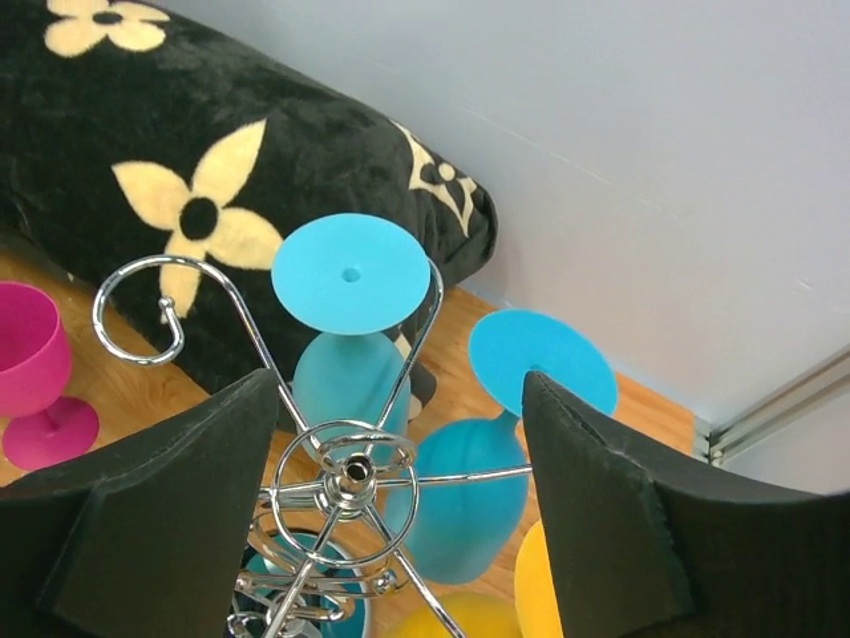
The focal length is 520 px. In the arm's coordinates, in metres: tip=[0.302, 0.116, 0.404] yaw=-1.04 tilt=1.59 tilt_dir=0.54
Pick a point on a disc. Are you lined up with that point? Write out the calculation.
Disc: pixel (349, 273)
Where the gripper would land if lowered vertically: (359, 469)
Offset right in the image ≈ -0.013 m
Offset up in the image ≈ 0.099 m
Image right, in the arm's axes = (cos(yaw), sin(yaw)) = (cos(-1.04), sin(-1.04)) = (0.506, -0.862)
Image up, in the arm's axes = (-sin(yaw), cos(yaw)) = (0.862, 0.506)
Move = offset right × image right + offset up × image up = -0.013 × (0.506, -0.862) + 0.099 × (0.862, 0.506) = (0.079, 0.061) m
Goal = tip + move = (0.302, 0.116) + (0.079, 0.061) = (0.381, 0.177) m
Distance to move = √(0.079² + 0.061²) = 0.100 m
Lined up (within 0.02 m)? 0.100 ≥ 0.02, so no
